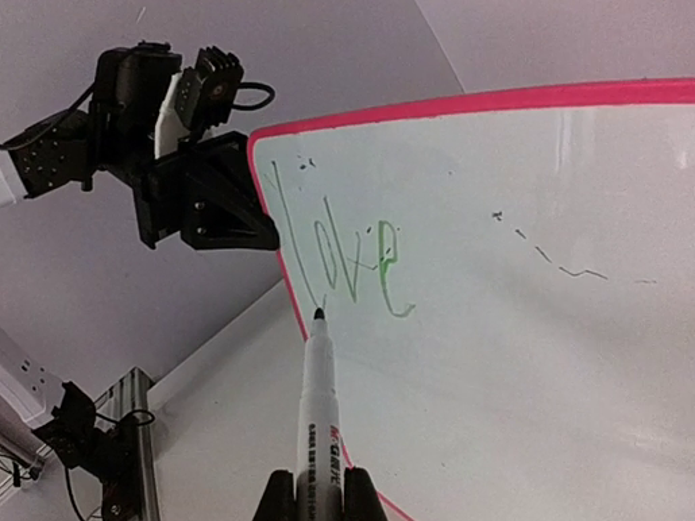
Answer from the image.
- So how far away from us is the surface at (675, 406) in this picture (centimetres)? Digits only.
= 12.3
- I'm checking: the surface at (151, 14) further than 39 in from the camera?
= No.
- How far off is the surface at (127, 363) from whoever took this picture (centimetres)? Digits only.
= 71.1
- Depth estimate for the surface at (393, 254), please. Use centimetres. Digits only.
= 20.8
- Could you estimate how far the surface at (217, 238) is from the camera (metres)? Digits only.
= 0.319
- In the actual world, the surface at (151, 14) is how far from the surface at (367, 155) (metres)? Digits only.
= 0.547
